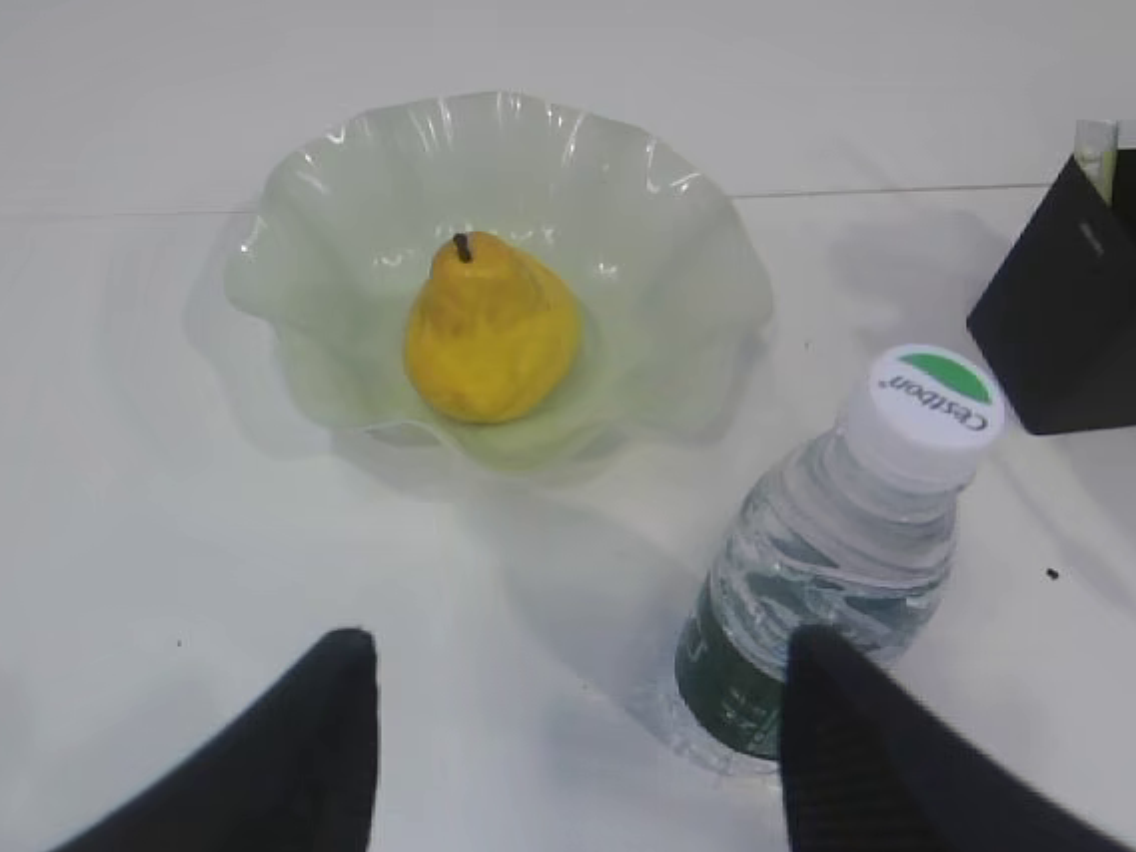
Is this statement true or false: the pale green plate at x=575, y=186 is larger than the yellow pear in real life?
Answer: True.
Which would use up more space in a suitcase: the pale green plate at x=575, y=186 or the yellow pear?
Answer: The pale green plate.
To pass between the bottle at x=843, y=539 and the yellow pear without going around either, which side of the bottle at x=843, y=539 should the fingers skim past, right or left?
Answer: Left.
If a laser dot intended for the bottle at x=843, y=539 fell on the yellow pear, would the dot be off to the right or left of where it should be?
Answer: Left.
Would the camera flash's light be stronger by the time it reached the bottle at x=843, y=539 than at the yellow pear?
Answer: Yes.
